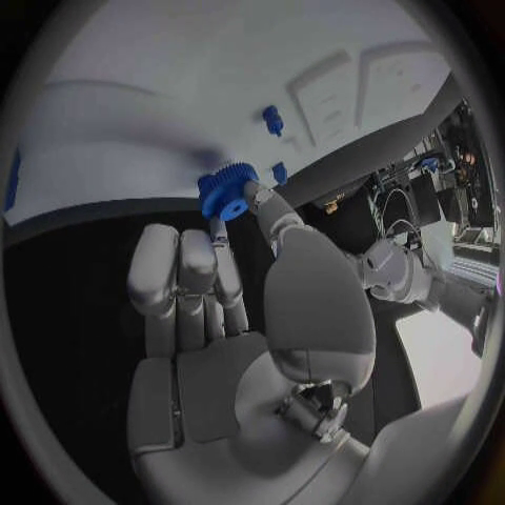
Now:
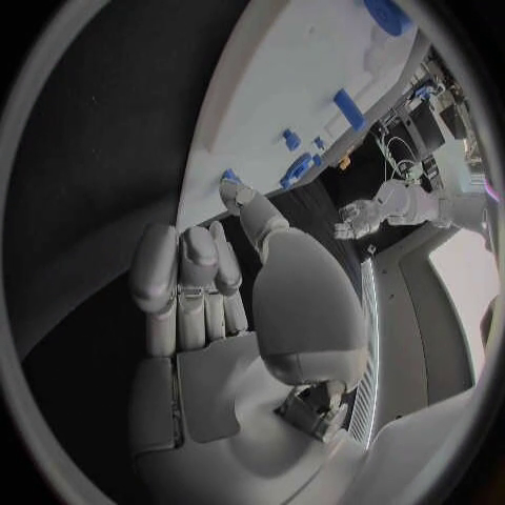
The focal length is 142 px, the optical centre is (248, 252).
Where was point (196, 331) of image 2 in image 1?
moved
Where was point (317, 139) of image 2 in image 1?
[272, 108]
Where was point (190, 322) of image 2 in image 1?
moved
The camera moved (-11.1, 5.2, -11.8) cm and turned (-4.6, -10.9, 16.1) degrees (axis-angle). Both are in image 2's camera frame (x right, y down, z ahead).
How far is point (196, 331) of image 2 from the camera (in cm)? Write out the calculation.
Same point in image 1: it moved, so can't triangulate
Depth ≈ 8.7 cm
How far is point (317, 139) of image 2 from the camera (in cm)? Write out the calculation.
Same point in image 1: (272, 108)
Lens distortion: too large to triangulate
Depth ≈ 19.9 cm
